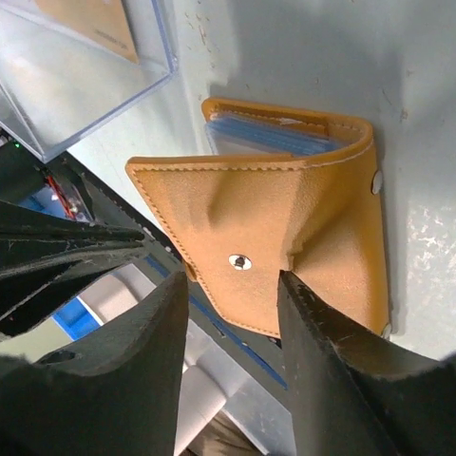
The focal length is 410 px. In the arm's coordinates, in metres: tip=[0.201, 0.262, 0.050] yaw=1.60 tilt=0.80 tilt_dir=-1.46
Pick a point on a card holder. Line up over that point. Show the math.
Card holder: at (265, 208)
Where the gripper would land: (248, 263)
Offset right in the image ≈ 0.003 m
Offset up in the image ≈ 0.031 m
Image right, in the arm's axes = (cos(yaw), sin(yaw)) = (cos(1.60), sin(1.60)) = (-0.029, 1.000)
Image up, in the arm's axes = (-sin(yaw), cos(yaw)) = (-1.000, -0.029)
Move = offset right * image right + offset up * image up = 0.003 * (-0.029, 1.000) + 0.031 * (-1.000, -0.029) = (-0.031, 0.002) m
Target = tip + move = (0.201, 0.262) + (-0.031, 0.002) = (0.170, 0.264) m
Distance to move = sqrt((-0.031)^2 + 0.002^2) = 0.031 m
Lined up already (within 0.02 m)? 0.031 >= 0.02, so no
